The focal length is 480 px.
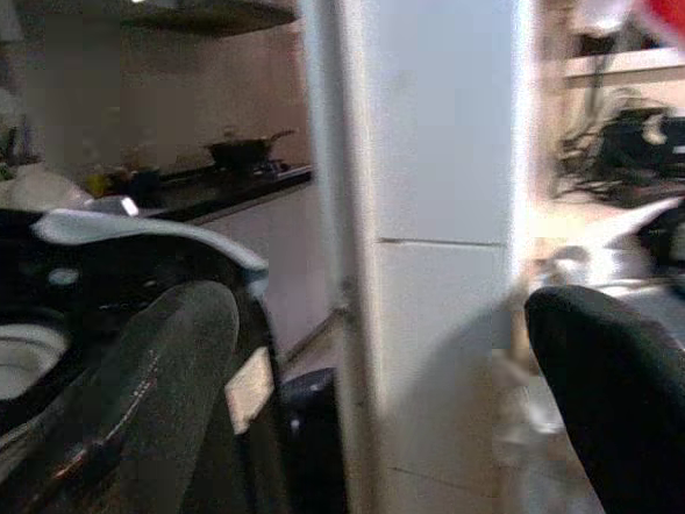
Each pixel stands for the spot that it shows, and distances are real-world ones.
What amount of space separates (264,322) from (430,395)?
0.188 metres

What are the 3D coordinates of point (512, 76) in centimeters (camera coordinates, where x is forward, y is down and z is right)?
(36.4, -14.2, 13.4)

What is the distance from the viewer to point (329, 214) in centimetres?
45.3

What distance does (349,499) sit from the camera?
0.582 m

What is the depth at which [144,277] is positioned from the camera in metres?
0.430

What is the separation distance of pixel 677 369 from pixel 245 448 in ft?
1.418

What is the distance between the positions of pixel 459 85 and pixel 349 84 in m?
0.095

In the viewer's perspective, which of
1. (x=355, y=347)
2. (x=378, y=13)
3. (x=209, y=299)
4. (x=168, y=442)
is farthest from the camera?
(x=355, y=347)

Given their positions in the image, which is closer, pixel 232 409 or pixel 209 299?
pixel 209 299

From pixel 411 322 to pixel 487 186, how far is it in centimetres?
15.3

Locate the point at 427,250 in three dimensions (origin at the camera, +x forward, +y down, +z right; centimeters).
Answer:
(43.3, -0.6, 7.9)

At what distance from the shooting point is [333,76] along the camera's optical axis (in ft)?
1.344

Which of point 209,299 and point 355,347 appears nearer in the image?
point 209,299

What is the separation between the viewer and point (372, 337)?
19.12 inches

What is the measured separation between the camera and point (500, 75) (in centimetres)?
36.6

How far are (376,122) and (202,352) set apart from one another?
35.6 centimetres

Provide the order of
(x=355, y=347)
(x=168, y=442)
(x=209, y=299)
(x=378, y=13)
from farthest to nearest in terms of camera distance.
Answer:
1. (x=355, y=347)
2. (x=378, y=13)
3. (x=209, y=299)
4. (x=168, y=442)

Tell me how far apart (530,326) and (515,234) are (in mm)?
320

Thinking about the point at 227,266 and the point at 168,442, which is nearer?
the point at 168,442

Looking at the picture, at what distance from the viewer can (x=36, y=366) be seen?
0.467 meters

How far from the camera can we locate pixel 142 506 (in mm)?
63

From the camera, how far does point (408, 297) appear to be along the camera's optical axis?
0.457 meters

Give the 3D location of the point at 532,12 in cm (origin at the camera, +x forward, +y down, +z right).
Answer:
(37.1, -19.7, 15.2)
